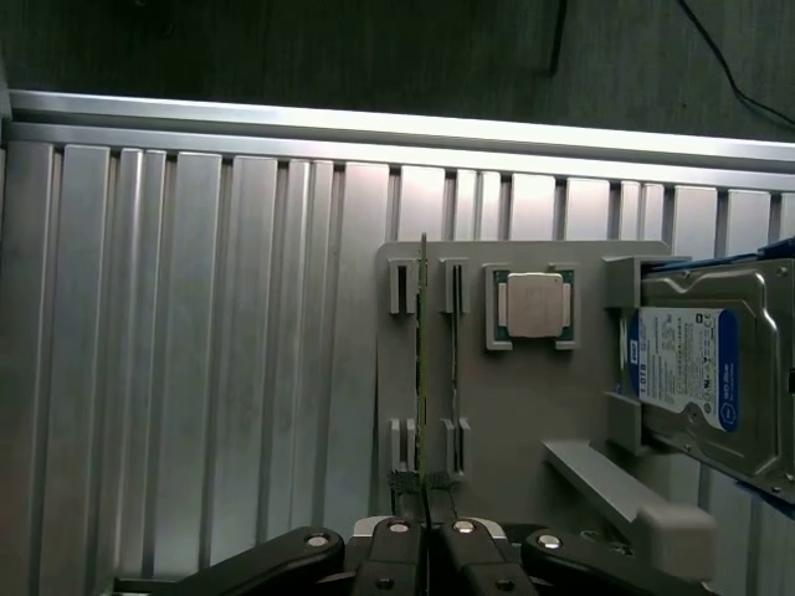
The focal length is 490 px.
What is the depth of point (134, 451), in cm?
34.2
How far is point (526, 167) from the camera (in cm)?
35.0
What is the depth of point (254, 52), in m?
1.181
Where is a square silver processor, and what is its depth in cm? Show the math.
Position in the image: (537, 304)
Edge pixels: (501, 304), (565, 304)
Size in the image = 565 - 501 = 64 px
Physical size: about 4.3 cm
Depth = focal length * physical size / size in the image = 490 * 4.3 / 64 = 32.9 cm
